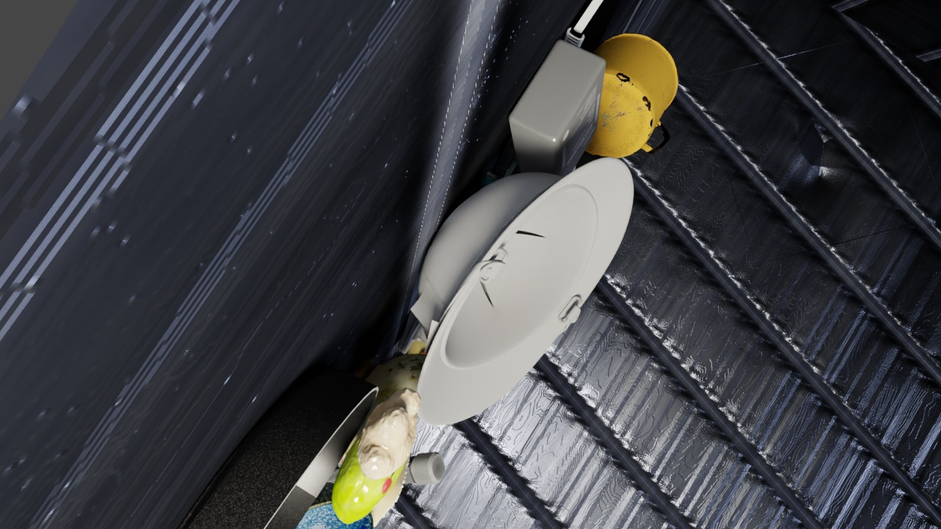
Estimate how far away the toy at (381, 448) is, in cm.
50.6
